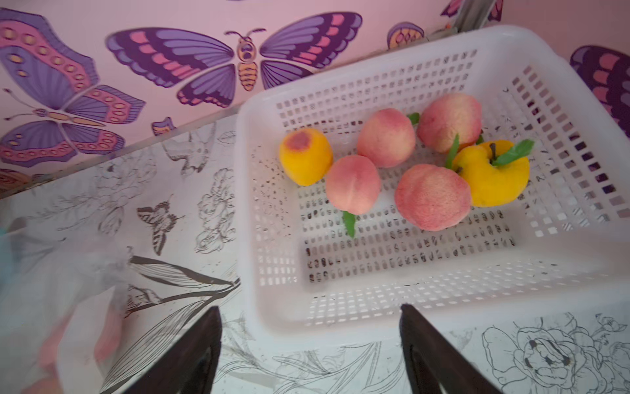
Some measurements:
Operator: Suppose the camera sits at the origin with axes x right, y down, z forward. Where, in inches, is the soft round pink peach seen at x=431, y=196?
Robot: (5.0, 0.1, 9.1)
